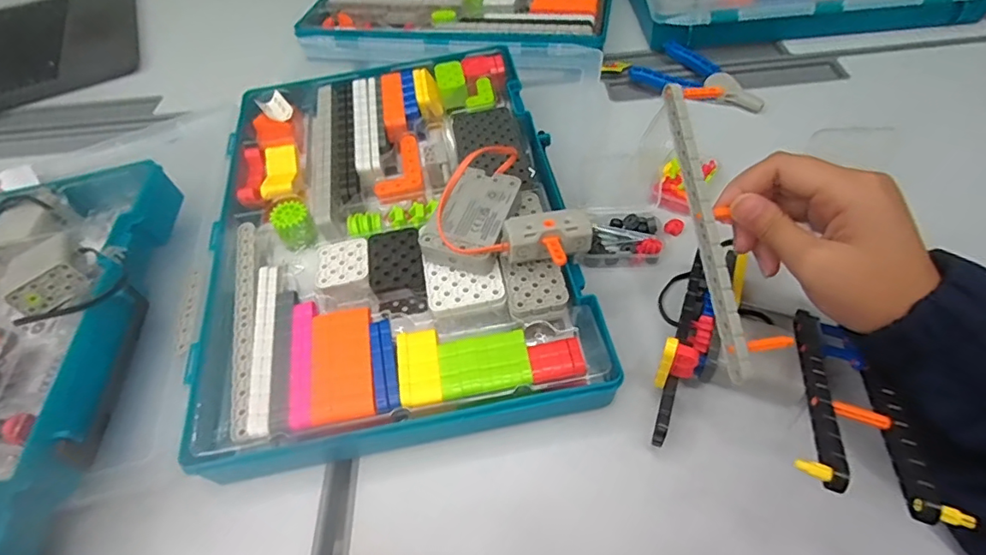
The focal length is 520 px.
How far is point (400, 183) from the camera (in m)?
0.417
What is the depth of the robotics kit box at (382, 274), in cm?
40.2
